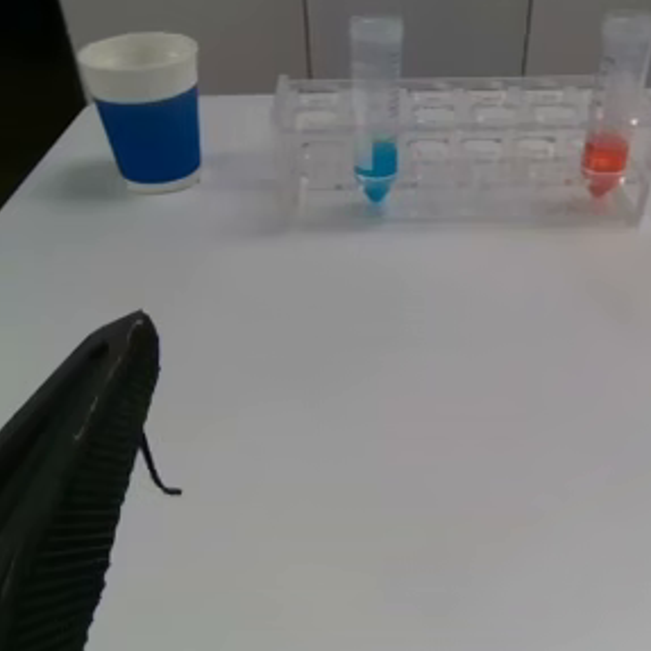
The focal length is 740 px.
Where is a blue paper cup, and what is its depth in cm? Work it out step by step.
Location: (137, 66)
Edge pixels: (136, 35), (142, 191)
Size in pixels = √((142 − 136)² + (191 − 35)²) = 156 px
True size ≈ 10.7 cm
Distance = focal length × true size ÷ size in pixels = 740 × 10.7 ÷ 156 = 50.8 cm
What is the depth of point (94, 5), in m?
1.20
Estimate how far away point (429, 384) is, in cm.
36.5
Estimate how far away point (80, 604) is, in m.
0.09
